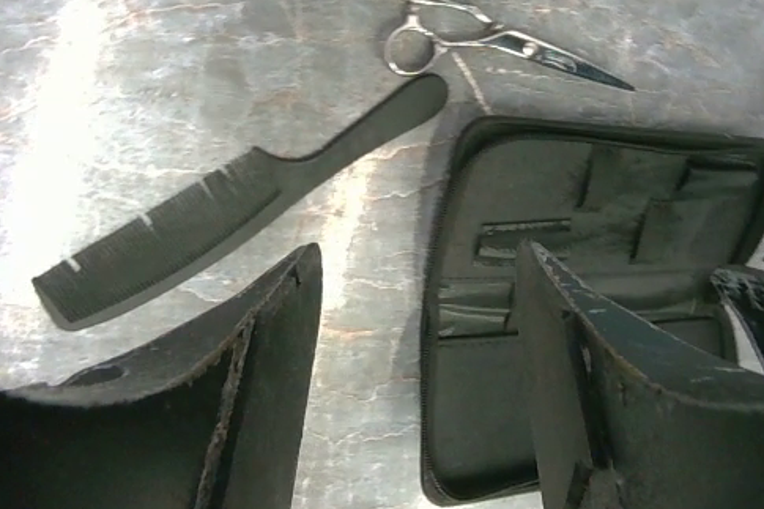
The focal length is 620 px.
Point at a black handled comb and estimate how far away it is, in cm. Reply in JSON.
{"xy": [186, 234], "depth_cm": 27.9}
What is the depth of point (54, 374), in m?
0.274
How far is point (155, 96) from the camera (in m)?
0.259
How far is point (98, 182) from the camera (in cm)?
26.0
